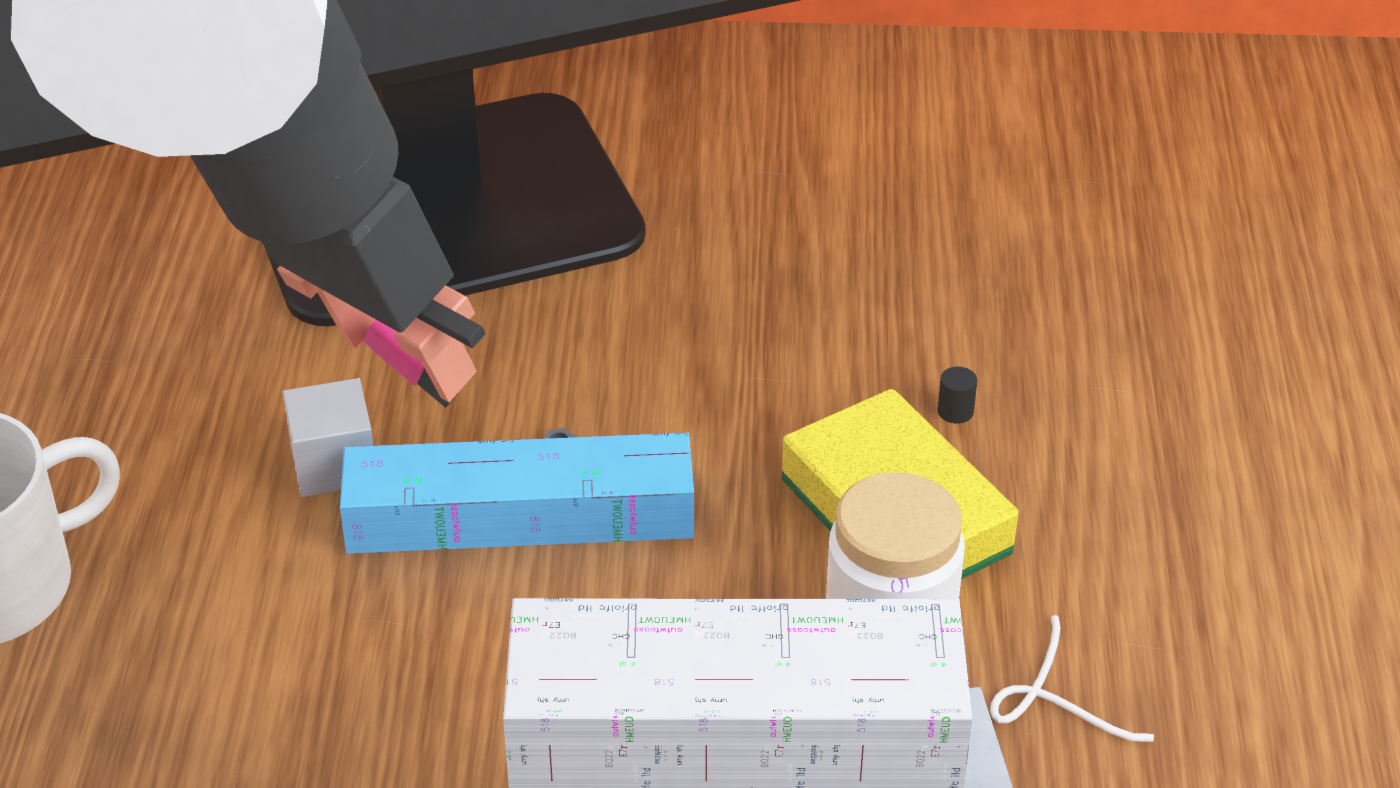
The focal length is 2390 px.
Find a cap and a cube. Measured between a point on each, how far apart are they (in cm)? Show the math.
Cap: at (957, 394), depth ~ 131.2 cm
Cube: at (325, 431), depth ~ 126.0 cm
Gap in the image plane ~ 33.9 cm
Depth gap = 131.2 - 126.0 = 5.2 cm
Straight-line distance = sqrt(gap in the image plane**2 + depth gap**2) = sqrt(33.9**2 + 5.2**2) = 34.3 cm
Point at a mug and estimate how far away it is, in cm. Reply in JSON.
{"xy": [39, 523], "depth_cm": 118.8}
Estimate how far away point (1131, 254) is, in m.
1.44
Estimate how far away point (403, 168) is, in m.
1.44
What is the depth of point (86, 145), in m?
1.34
